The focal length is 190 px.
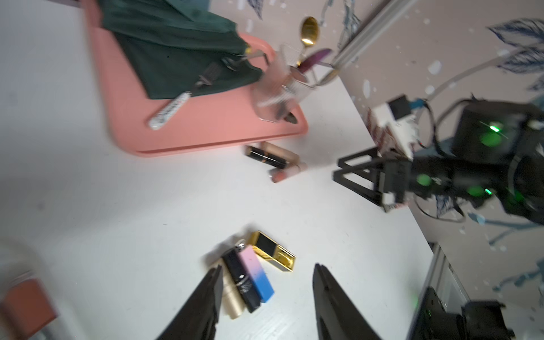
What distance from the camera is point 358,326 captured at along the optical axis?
0.060 metres

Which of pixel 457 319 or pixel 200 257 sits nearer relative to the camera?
pixel 200 257

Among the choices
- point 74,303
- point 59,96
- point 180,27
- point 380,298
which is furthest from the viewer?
point 380,298

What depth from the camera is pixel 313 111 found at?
0.538 m

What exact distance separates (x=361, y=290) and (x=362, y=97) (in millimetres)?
657

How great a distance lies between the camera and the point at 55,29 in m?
0.250

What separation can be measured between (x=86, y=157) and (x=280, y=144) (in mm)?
303

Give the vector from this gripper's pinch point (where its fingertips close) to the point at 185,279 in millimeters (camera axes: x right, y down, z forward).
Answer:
(-98, 75, 131)

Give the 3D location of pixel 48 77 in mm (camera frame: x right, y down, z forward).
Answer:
(-261, -98, 226)

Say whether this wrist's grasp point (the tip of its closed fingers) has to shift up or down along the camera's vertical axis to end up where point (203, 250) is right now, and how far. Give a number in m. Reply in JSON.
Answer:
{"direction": "down", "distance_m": 0.052}

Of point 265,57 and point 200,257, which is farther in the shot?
point 265,57

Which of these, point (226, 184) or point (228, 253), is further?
point (226, 184)

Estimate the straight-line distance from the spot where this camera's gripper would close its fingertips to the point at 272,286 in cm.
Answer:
22.0

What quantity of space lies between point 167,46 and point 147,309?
360mm

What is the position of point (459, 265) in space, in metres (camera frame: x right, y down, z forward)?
(0.652, 0.317, 0.648)

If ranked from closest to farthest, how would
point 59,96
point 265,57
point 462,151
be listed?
point 59,96, point 462,151, point 265,57

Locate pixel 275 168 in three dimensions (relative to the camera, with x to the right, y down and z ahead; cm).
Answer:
(1.3, 0.4, 37.5)

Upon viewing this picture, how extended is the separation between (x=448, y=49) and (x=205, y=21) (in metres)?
0.689

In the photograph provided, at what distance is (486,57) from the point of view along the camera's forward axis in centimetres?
51.8

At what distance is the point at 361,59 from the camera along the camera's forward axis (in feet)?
2.450

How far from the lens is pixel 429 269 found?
1.886ft

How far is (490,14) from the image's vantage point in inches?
19.63

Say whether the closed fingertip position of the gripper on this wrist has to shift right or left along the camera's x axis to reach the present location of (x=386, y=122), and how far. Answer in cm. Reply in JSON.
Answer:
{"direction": "right", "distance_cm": 18.0}

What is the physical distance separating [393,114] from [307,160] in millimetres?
193

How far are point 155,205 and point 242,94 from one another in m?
0.260

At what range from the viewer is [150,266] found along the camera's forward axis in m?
0.213

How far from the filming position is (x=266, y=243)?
27.8cm
